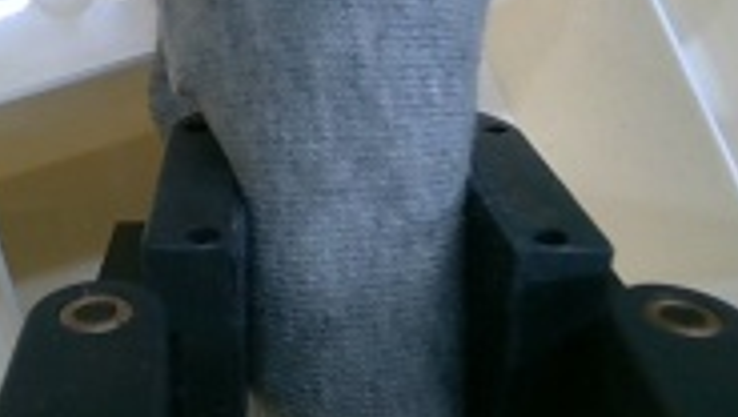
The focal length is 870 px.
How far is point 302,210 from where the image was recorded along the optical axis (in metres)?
0.082

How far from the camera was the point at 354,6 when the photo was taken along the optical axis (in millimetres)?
78

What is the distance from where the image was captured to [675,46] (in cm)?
15.2

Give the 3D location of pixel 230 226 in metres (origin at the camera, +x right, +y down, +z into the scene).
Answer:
(-0.013, 0.002, 0.079)

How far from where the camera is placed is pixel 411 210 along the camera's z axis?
0.083 metres

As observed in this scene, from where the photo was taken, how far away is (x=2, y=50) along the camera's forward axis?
0.149 meters

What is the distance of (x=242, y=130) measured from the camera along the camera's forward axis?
8.2cm

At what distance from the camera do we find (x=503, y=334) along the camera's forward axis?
80mm

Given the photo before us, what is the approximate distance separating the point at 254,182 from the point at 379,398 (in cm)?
2.4

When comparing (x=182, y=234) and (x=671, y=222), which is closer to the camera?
(x=182, y=234)

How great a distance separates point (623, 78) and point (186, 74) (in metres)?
0.102

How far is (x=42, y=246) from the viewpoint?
148 mm

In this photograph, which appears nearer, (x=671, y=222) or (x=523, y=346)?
(x=523, y=346)

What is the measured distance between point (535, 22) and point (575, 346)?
0.110m

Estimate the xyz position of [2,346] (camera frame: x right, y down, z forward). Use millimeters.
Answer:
(-62, 24, 143)

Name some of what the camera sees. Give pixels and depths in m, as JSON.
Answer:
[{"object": "grey knitted cloth roll", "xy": [346, 106], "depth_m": 0.080}]

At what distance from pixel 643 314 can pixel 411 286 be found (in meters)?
0.021

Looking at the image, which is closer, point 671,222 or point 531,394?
point 531,394
